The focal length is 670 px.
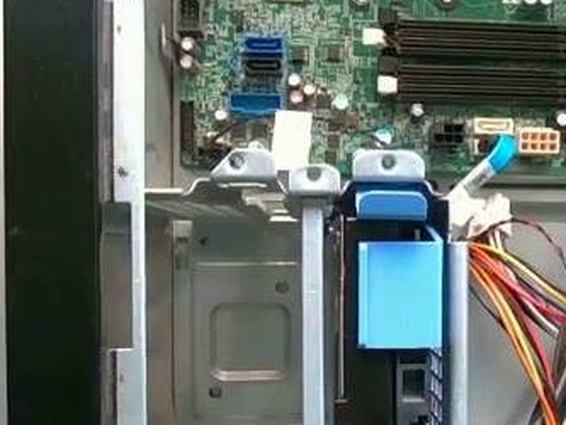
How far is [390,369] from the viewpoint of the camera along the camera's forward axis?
0.163 m

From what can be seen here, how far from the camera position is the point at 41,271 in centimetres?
14.7

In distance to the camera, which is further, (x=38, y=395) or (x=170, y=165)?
(x=170, y=165)

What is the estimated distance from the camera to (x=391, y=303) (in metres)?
0.159

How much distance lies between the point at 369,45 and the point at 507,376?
0.547 feet

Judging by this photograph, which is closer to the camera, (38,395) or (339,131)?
(38,395)

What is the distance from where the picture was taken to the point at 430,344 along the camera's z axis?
0.518 ft

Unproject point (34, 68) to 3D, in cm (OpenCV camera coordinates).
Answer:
(-5.0, -2.9, 15.0)

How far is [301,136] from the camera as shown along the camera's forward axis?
24.5cm

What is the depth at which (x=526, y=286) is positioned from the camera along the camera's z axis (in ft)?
0.809

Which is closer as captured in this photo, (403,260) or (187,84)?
(403,260)

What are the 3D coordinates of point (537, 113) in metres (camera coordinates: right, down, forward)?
(0.117, -0.046, 0.298)

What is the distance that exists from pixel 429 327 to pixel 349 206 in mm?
35

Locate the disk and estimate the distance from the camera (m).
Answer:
(400, 298), 0.159 m

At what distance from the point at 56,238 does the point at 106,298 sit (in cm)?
1.6

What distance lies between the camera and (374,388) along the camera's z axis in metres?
0.163

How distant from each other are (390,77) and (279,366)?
14.0 centimetres

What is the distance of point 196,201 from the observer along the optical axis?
202 mm
